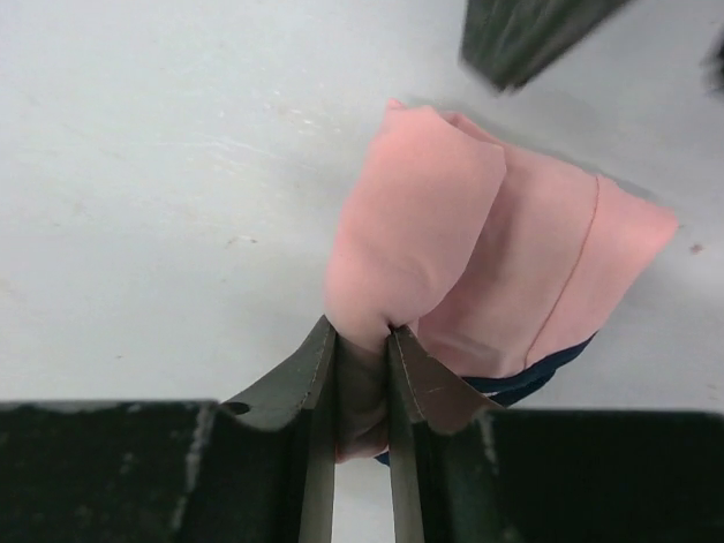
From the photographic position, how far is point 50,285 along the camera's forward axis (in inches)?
6.21

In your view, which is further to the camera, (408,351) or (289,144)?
(289,144)

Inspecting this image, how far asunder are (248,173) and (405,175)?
0.058 m

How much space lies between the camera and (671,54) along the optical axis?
14.6cm

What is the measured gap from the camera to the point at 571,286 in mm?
135

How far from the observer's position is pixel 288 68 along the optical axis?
144mm

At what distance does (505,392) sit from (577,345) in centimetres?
3.2

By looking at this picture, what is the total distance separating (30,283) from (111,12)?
95 millimetres

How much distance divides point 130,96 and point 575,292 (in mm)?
153

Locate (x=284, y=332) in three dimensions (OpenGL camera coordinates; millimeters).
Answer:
(-28, -22, -165)

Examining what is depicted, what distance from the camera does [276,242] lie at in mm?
157

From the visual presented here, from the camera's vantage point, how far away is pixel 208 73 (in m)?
0.144

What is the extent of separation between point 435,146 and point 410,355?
2.21 inches

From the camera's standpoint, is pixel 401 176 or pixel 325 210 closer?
pixel 401 176

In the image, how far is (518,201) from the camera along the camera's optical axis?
5.25 inches

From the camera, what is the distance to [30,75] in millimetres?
143

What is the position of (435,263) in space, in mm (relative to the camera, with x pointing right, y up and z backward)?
(20, 2, -126)

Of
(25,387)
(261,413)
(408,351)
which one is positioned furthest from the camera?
(25,387)

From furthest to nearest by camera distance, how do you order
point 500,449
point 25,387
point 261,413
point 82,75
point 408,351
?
point 25,387 > point 82,75 > point 408,351 > point 261,413 > point 500,449

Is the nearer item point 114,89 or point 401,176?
point 401,176

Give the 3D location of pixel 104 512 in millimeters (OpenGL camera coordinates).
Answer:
(-17, -16, -30)

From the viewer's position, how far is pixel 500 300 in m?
0.140

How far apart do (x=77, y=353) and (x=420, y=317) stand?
0.413 ft
